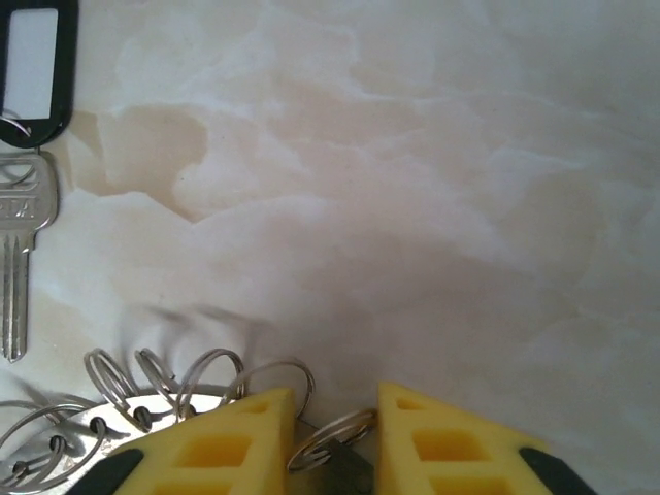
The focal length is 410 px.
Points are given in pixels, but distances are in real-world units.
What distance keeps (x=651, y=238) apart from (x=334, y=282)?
74 millimetres

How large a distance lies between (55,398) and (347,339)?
0.251ft

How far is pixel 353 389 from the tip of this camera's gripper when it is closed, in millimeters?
7

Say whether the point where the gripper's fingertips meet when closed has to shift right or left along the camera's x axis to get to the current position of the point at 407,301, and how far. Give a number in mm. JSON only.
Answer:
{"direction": "right", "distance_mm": 18}

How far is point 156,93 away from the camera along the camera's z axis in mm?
105

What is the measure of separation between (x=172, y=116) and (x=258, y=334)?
6.0 centimetres

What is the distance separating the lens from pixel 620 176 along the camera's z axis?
0.094m

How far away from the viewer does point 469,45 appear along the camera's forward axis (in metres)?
0.099

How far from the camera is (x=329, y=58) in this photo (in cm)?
10.2

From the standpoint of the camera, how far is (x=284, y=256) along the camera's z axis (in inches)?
3.93

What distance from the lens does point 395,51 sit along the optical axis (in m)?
0.100

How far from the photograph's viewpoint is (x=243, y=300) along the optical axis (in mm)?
100

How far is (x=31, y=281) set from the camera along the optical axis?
0.344ft

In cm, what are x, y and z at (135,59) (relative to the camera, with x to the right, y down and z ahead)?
(-5.1, -5.1, 10.6)

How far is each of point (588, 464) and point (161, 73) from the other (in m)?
0.141

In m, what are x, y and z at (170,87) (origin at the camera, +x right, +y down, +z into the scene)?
(-0.041, -0.043, 0.105)

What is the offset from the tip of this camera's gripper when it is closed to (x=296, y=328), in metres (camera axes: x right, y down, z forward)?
(-0.009, -0.017, 0.005)

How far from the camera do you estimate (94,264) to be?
0.104 metres

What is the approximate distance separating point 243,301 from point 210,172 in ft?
0.110

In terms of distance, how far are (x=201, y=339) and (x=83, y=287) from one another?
0.113 feet

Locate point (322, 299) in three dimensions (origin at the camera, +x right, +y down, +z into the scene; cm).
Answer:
(-0.2, 1.2, 9.9)
